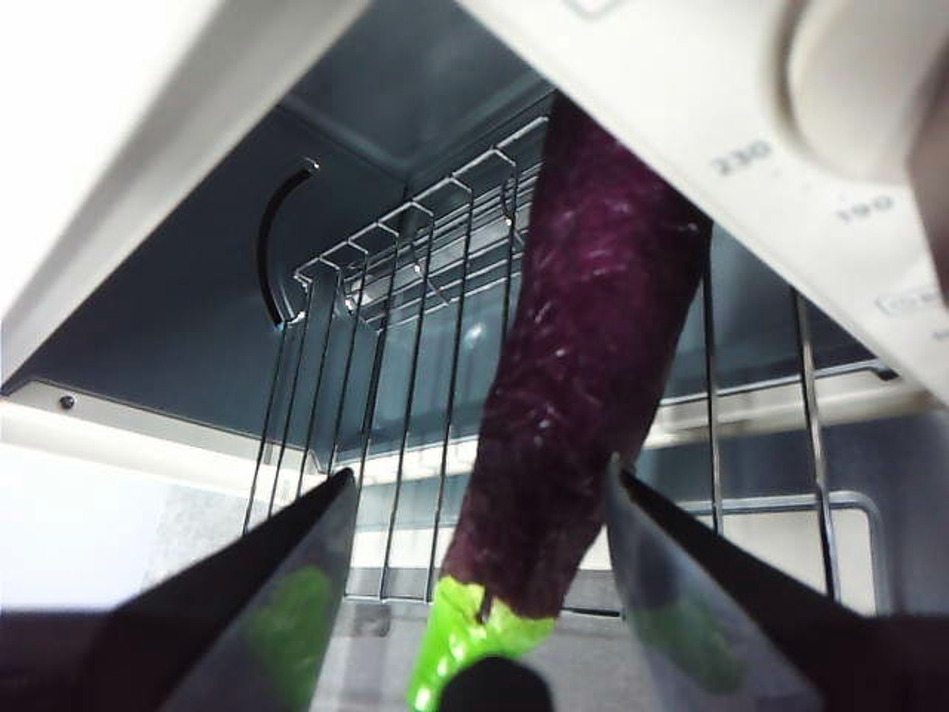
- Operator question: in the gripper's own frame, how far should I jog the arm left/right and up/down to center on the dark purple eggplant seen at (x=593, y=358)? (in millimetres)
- right 21 mm, up 25 mm
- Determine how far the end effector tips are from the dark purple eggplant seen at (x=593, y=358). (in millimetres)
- 33 mm
